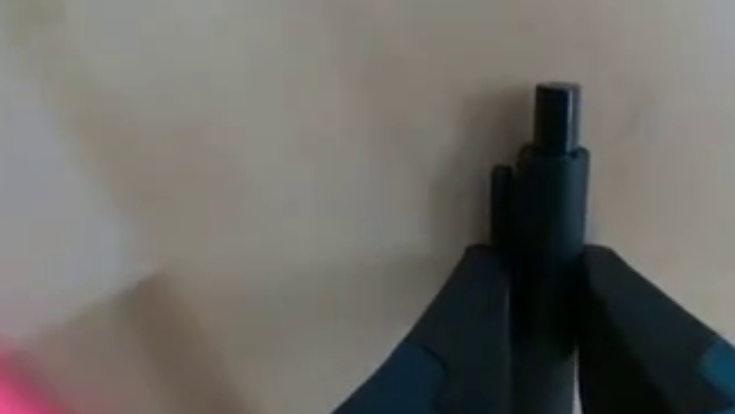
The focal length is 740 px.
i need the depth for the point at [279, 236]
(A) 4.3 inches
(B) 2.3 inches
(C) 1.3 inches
A
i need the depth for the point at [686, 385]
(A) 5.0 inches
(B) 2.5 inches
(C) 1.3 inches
B
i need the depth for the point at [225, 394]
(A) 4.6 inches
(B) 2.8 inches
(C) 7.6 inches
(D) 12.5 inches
A
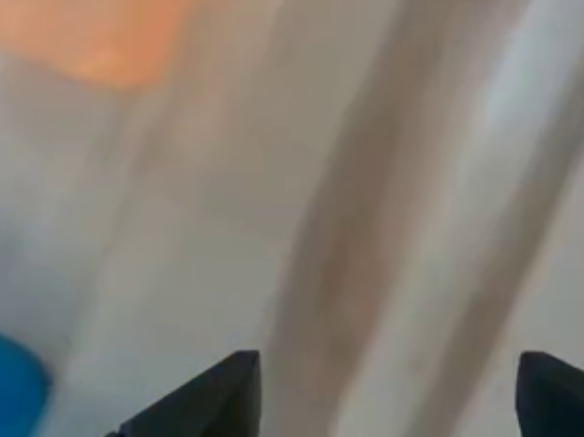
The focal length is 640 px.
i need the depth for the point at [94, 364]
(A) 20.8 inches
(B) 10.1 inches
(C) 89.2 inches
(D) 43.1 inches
B
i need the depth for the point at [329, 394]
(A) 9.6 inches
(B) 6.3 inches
A
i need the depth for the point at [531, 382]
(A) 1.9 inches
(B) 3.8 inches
B
